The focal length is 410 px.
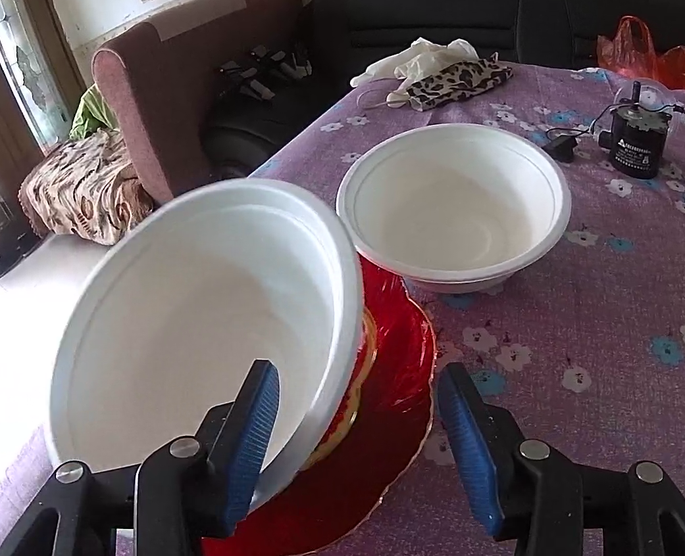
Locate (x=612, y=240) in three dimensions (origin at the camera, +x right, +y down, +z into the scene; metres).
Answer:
(0.206, -0.027, 0.258)

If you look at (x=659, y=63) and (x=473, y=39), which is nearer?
(x=659, y=63)

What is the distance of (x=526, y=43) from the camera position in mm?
1060

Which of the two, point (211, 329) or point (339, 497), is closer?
point (339, 497)

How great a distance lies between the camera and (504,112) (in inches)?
16.68

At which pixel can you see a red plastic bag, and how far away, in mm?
(665, 62), 698 mm

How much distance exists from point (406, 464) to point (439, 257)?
6.42 inches

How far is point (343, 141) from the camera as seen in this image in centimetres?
42.5

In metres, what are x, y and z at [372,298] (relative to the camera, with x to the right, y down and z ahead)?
(0.016, 0.011, 0.214)

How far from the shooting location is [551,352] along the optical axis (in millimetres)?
214

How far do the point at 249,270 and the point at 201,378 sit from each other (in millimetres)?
56

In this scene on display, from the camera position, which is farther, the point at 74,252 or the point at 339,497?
the point at 74,252

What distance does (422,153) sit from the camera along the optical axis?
29.5 centimetres

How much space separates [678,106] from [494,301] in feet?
0.994

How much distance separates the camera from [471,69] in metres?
0.476

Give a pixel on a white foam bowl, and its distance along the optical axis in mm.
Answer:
(204, 317), 191 mm

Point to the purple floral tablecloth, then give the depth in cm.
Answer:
(659, 403), 17.0 cm

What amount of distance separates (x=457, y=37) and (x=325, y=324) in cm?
138.9

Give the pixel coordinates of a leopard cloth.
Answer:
[460,77]

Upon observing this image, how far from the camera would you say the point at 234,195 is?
0.182 metres

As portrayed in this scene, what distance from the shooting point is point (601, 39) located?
0.798m
